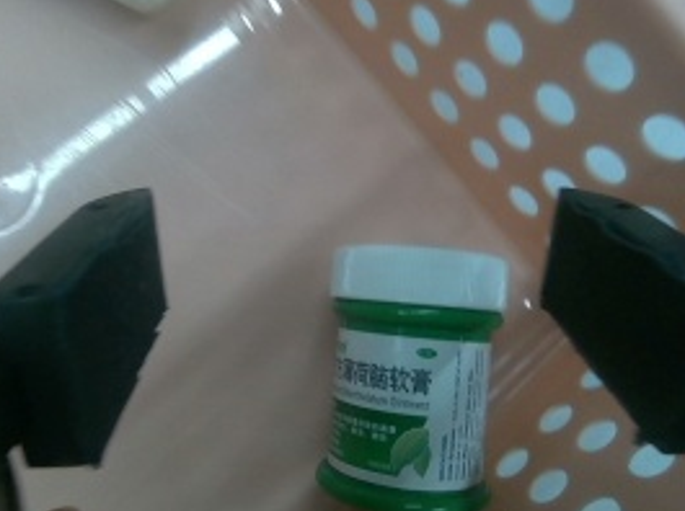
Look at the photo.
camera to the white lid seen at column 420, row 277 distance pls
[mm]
112 mm
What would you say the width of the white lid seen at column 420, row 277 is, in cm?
1 cm
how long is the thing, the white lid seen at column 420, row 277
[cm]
4 cm
